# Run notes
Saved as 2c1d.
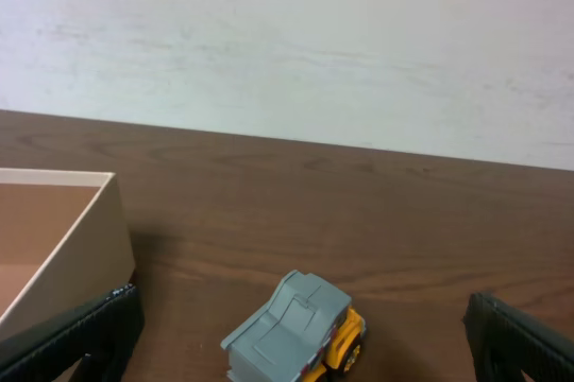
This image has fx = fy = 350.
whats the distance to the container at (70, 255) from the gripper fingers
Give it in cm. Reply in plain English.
Estimated at 18.6 cm.
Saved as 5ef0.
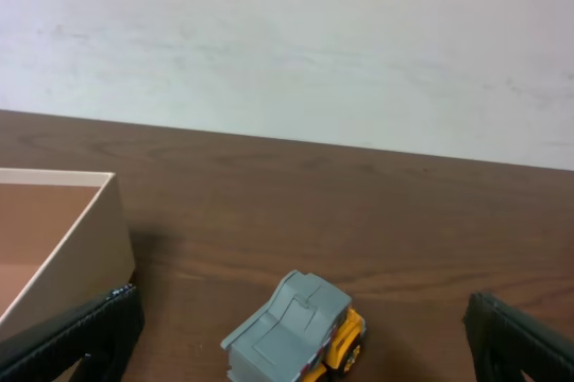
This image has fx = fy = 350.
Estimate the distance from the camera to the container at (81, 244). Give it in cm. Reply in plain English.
That's 22.6 cm.
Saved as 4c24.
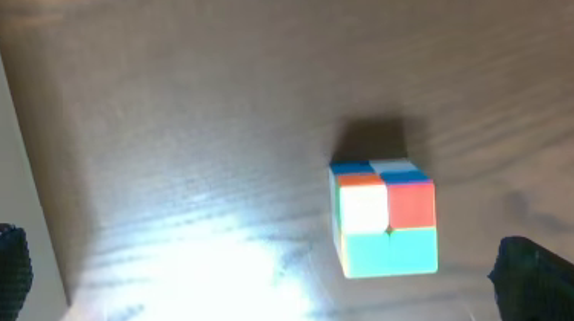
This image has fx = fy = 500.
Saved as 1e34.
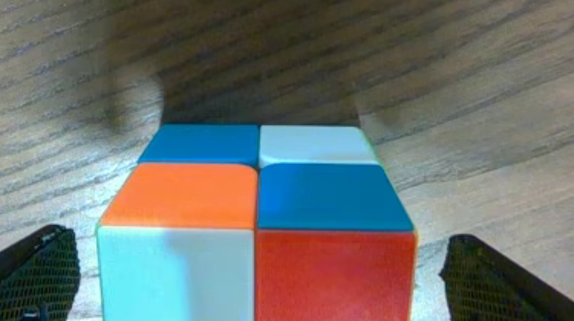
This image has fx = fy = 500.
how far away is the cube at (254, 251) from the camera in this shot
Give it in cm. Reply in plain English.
7.4 cm.
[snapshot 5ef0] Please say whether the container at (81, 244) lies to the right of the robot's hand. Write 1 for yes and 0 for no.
0
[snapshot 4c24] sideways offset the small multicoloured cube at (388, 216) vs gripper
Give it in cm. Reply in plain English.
Maybe 6.8 cm to the right.
